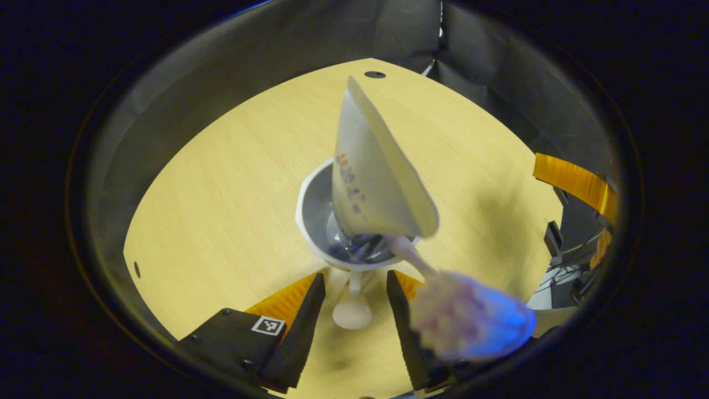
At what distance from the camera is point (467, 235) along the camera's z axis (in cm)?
21.5

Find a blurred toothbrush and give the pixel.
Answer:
(471, 321)

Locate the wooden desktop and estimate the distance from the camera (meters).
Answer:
(221,188), 0.261 meters

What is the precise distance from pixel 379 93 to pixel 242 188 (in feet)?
1.238

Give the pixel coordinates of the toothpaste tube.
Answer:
(368, 177)

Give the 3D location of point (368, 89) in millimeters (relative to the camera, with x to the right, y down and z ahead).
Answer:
(36, -319, 352)

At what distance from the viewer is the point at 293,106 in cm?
32.6

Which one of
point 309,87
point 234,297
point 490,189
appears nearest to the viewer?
point 234,297

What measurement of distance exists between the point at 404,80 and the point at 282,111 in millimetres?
357

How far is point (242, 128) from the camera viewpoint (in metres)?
0.311

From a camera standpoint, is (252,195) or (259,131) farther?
(259,131)

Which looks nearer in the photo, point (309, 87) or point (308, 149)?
point (308, 149)

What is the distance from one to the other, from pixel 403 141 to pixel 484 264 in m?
0.265

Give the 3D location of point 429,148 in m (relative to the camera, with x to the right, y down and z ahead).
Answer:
(0.130, -0.109, 0.274)

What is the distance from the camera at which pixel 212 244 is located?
0.733 ft

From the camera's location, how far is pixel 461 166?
0.851 ft

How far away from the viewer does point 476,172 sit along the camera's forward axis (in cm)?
25.6

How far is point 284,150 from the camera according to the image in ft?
0.901

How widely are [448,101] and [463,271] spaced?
1.482 ft

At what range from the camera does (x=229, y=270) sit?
0.208m
